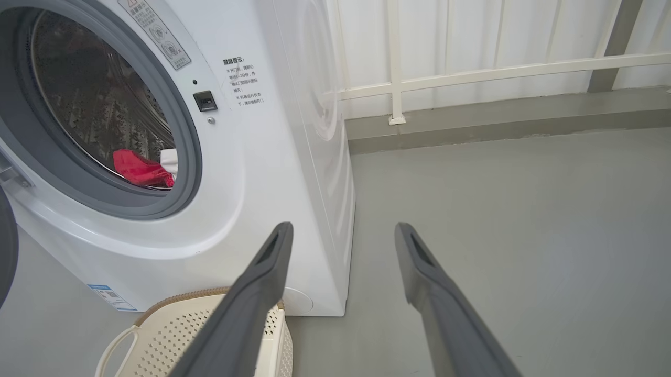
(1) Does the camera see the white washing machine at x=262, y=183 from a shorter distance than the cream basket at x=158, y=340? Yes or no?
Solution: Yes
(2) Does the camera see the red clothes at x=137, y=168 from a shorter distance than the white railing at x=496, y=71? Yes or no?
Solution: Yes
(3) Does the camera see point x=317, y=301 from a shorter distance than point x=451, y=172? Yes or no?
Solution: Yes
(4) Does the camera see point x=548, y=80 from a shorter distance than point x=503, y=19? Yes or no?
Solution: No
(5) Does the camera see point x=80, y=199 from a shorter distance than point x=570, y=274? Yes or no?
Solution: Yes
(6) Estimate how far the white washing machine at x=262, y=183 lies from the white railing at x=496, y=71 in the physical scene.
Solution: Looks like 103.3 centimetres.
